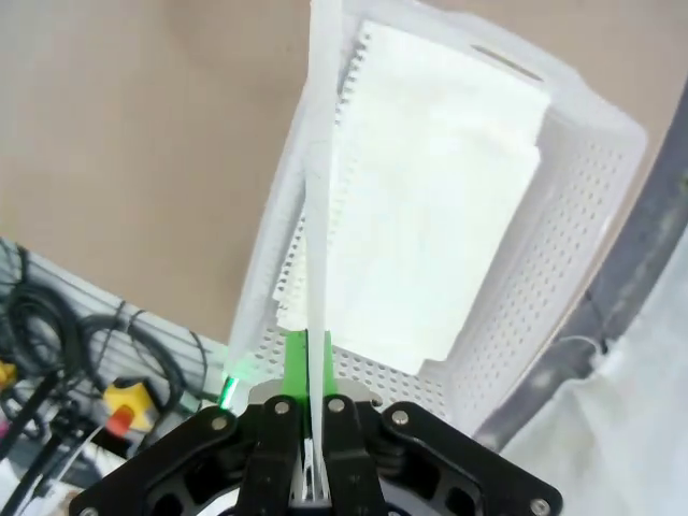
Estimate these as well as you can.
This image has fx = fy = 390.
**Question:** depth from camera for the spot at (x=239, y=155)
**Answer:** 29.2 centimeters from the camera.

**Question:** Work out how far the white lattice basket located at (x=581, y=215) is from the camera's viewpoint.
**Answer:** 23.5 centimeters from the camera.

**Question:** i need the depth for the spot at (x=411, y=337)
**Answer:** Approximately 33.9 centimeters.

